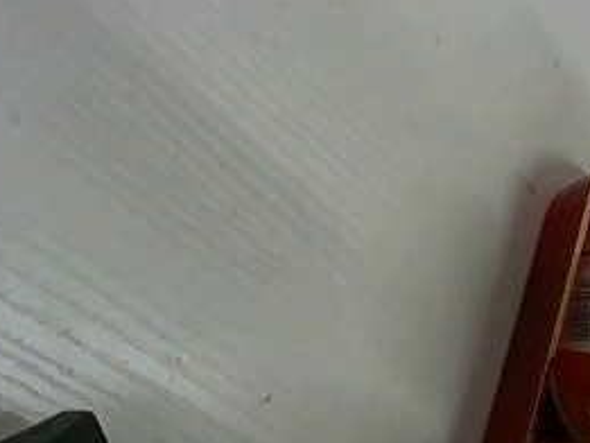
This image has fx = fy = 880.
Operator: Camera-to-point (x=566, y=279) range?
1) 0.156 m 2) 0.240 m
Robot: 2
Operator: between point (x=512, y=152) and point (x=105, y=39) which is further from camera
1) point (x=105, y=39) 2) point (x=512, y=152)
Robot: 2
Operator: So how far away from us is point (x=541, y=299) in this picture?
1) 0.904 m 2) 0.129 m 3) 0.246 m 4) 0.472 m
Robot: 3
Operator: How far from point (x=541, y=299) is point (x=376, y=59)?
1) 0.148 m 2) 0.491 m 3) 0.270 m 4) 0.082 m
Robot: 4
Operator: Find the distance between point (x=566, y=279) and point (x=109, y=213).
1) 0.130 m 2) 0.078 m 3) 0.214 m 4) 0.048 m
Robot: 1
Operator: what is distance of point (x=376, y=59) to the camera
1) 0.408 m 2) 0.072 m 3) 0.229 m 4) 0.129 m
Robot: 3
